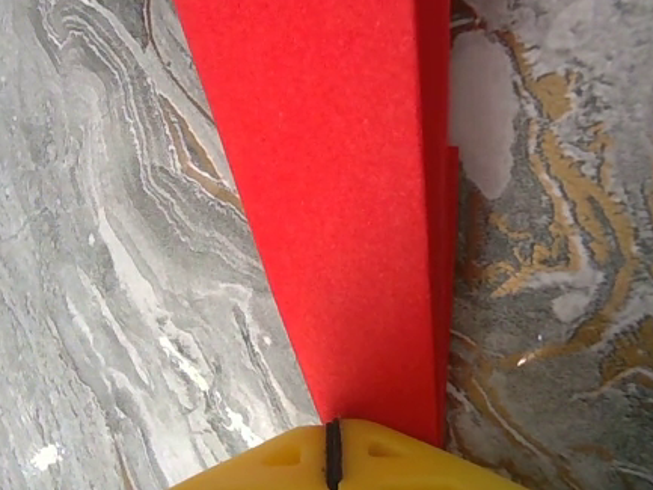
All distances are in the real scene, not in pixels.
1. how far between the spot at pixel (x=254, y=106) and the spot at pixel (x=451, y=151)
A rough figure will do.
32 millimetres
2. What's the z-distance of the spot at pixel (x=124, y=403) from the camera? A rough figure will do.
133 millimetres
3. What's the range from the camera to the spot at pixel (x=451, y=151)? A rough figure will do.
79 millimetres
